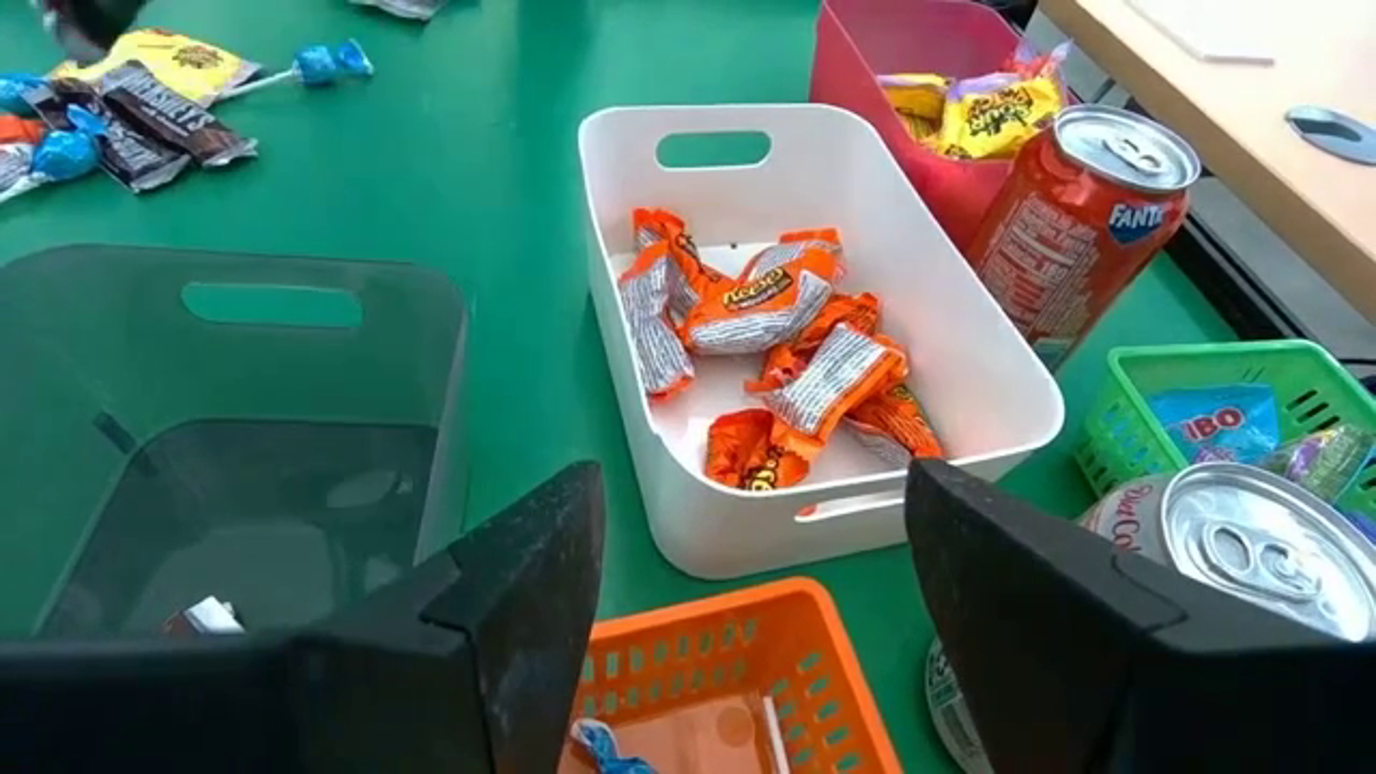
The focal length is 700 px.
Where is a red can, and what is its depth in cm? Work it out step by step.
Position in the image: (1086, 213)
Edges: (1013, 165), (1137, 272)
Size in pixels = sqrt((1137 - 1013)^2 + (272 - 165)^2) = 164 px
Physical size ≈ 6.2 cm
Distance = focal length * physical size / size in pixels = 700 * 6.2 / 164 = 26.5 cm
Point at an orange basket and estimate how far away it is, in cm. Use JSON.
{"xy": [742, 646], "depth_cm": 21.3}
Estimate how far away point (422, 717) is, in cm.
5.0
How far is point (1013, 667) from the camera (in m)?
0.077
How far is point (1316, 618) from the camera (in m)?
0.145
